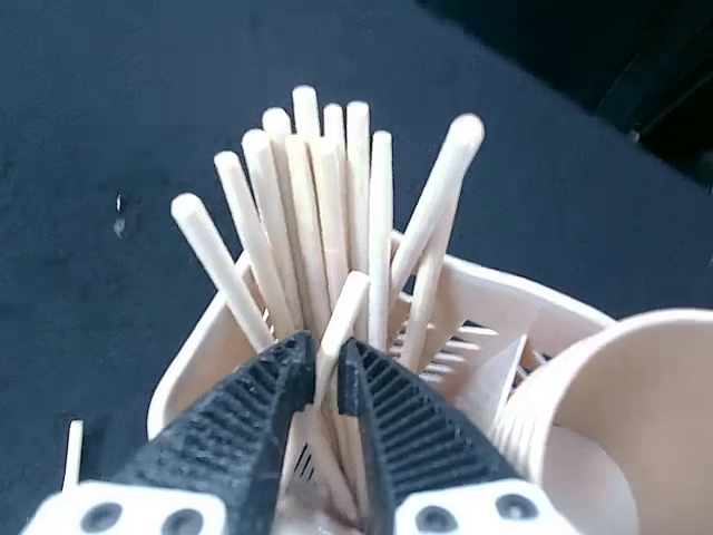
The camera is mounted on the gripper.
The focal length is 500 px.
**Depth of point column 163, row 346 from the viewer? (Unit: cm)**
27.0

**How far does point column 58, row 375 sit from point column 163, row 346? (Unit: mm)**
54

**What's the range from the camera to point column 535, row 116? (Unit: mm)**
320

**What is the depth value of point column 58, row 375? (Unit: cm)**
26.5

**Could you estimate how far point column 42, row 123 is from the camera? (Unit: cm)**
31.5

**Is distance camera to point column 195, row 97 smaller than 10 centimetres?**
No.

